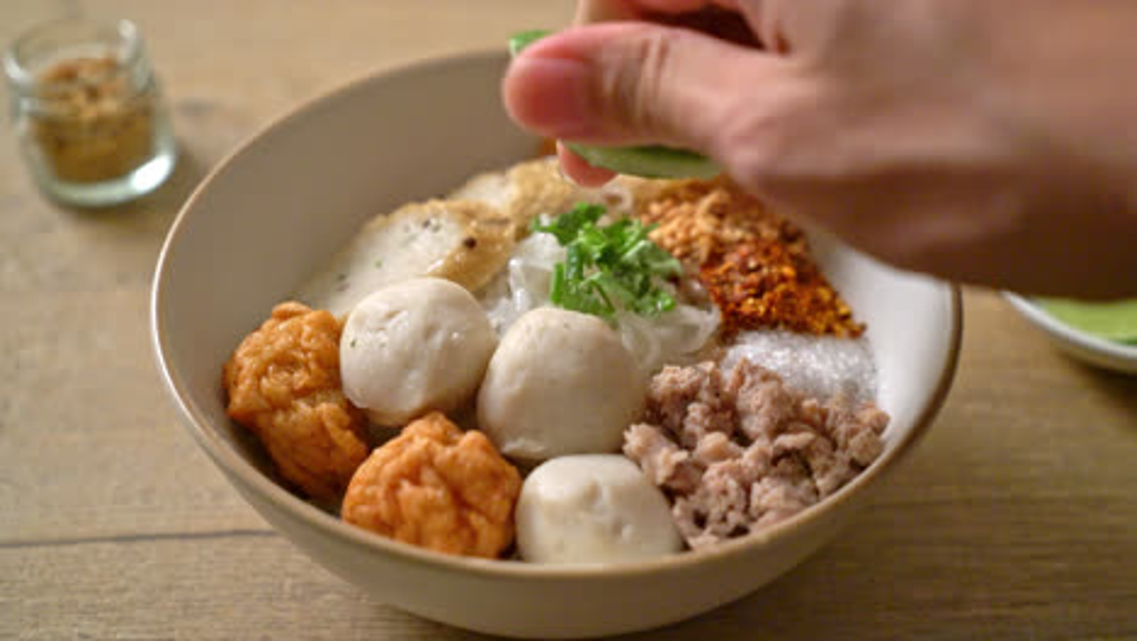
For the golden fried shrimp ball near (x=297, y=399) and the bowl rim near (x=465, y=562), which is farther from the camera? The golden fried shrimp ball is further.
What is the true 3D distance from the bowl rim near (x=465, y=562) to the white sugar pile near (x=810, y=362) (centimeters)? I'd say 11.5 centimeters.
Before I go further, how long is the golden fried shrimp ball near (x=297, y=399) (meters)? I'd guess 0.044 meters.
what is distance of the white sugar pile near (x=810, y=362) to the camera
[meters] Somewhere near 0.377 meters.
